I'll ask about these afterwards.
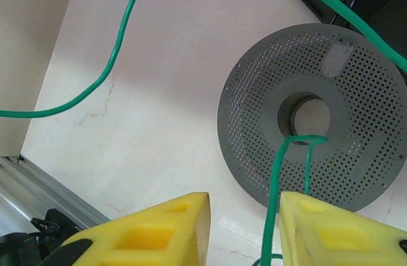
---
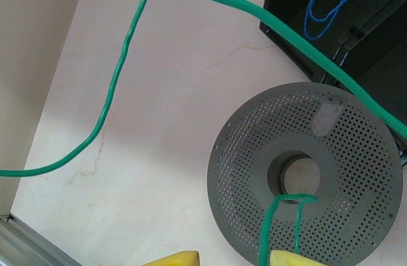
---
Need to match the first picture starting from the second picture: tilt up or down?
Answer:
down
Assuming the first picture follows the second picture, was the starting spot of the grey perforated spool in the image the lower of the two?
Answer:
yes
